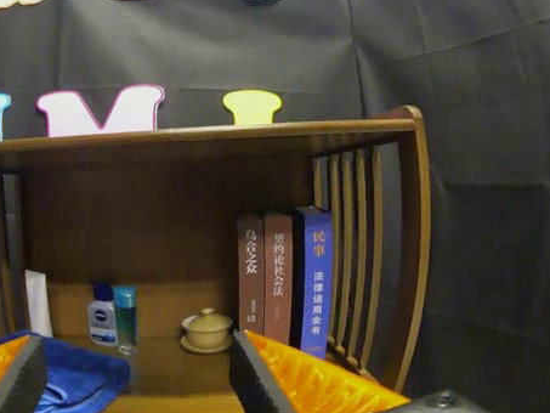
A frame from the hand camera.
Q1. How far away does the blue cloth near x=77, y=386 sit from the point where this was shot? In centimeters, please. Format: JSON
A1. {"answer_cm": 38.4}

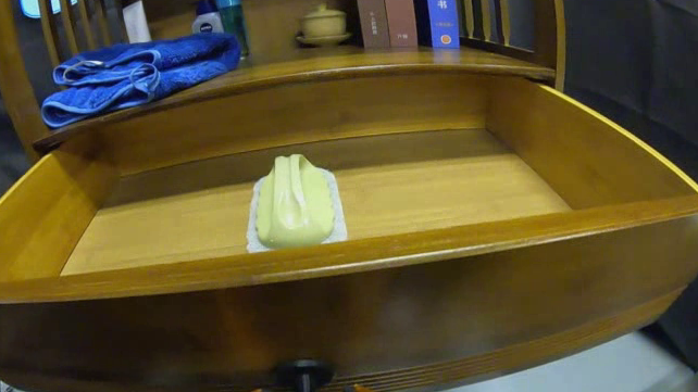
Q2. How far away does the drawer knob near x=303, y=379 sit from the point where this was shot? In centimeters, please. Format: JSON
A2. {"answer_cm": 11.3}

